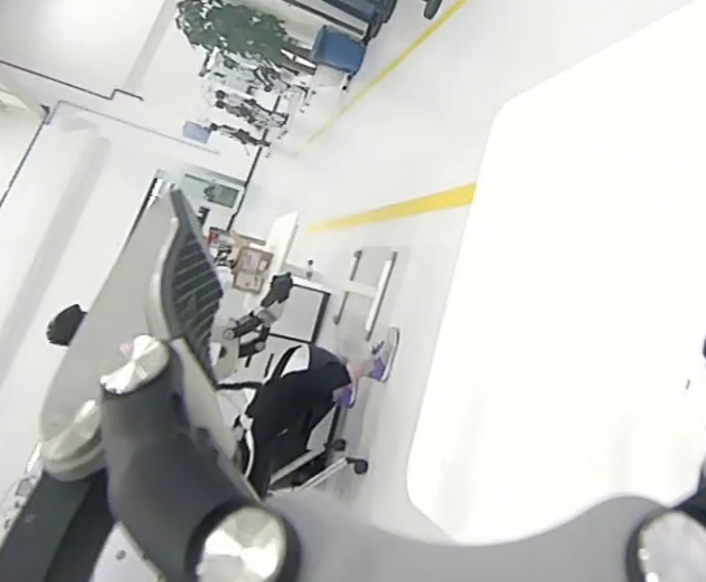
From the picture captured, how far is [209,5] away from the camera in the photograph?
5.541m

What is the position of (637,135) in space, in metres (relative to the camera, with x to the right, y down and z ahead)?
(0.298, -0.160, 0.547)

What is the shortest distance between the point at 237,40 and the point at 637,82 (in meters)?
5.855

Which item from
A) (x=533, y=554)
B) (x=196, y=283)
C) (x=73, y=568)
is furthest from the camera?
(x=196, y=283)

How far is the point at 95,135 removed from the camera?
22.771 feet

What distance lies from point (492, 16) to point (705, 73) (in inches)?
109.20

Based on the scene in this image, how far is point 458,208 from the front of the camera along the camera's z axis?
8.749ft

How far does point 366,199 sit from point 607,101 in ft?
11.631

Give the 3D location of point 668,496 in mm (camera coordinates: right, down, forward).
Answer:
(238, 150, 441)

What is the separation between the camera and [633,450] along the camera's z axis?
0.481 meters

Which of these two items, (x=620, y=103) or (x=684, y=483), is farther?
(x=620, y=103)

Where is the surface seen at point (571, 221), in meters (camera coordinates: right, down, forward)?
(0.250, -0.080, 0.632)

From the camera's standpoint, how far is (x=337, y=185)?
4.946m

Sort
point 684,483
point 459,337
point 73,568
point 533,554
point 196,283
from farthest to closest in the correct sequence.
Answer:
1. point 459,337
2. point 684,483
3. point 196,283
4. point 73,568
5. point 533,554

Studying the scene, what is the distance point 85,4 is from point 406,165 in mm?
4910

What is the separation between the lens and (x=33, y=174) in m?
6.898

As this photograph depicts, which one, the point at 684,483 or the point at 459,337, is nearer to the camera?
the point at 684,483

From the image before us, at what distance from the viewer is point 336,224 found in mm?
4568

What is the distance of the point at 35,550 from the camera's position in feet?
0.291

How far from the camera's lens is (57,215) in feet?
22.825

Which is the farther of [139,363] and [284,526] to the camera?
[139,363]

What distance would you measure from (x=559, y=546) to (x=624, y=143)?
23.52 inches

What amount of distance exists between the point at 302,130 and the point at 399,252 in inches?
148.57
